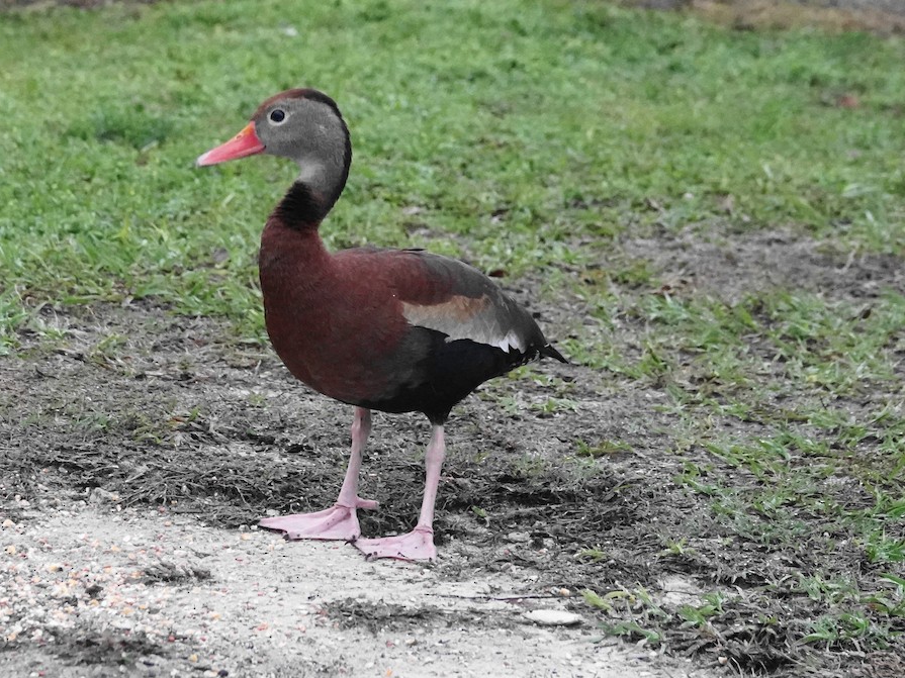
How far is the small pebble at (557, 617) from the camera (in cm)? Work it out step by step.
Opposite edges: (524, 617), (582, 617)
Physical span: about 15.8 cm
Apparent span = 582 - 524 = 58 px
Focal length: about 2750 px
Distance = focal length * physical span / apparent span = 2750 * 15.8 / 58 = 749.1 cm
